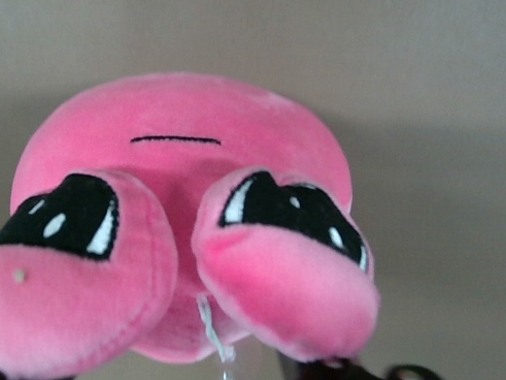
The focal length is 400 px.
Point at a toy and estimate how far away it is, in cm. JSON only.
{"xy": [197, 214], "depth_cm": 15.2}
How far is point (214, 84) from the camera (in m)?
0.20
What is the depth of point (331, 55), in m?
0.27
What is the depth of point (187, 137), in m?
0.17
